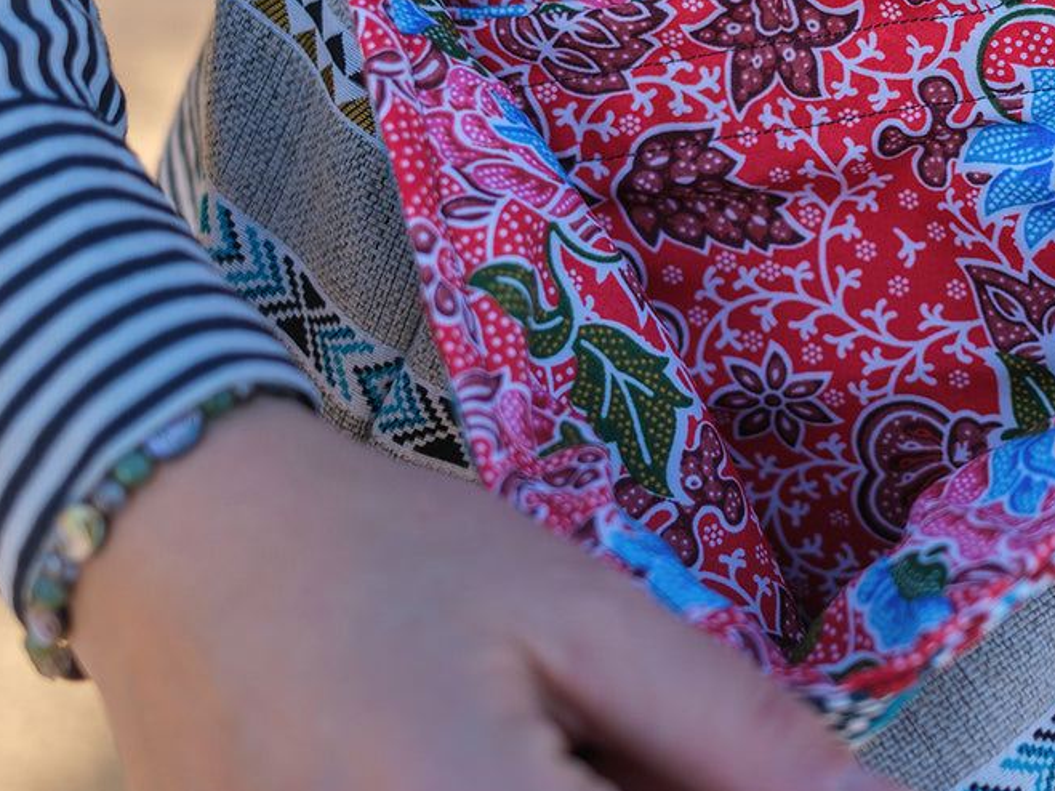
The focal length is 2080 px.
Please report the distance between the lens and the beaded bracelet @ x=93, y=530.
Answer: About 336 millimeters.
